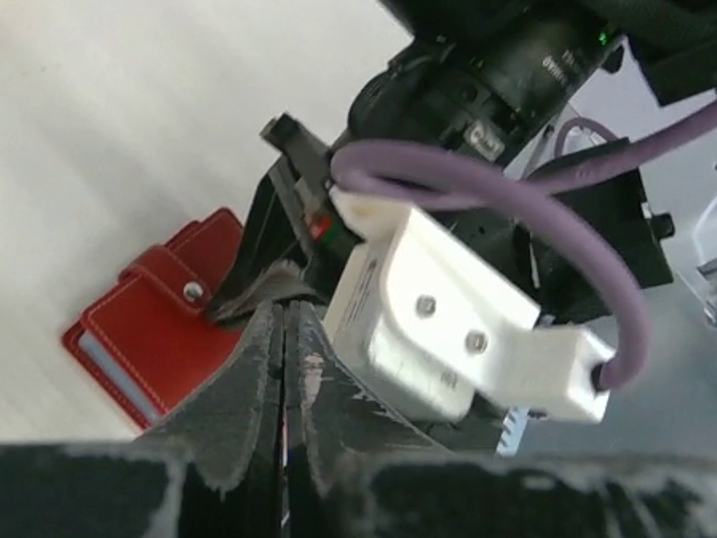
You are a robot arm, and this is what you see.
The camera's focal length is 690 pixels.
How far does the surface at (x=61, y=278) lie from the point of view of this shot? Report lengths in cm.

Close to 31.7 centimeters.

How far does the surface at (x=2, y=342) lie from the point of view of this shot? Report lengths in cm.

Close to 29.0 centimeters.

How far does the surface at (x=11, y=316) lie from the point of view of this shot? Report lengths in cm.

Close to 29.6 centimeters.

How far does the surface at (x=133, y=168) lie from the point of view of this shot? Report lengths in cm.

Close to 36.2 centimeters.

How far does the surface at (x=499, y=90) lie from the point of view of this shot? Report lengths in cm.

Close to 23.5 centimeters.

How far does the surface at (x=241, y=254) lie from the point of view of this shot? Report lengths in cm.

Close to 32.7 centimeters.

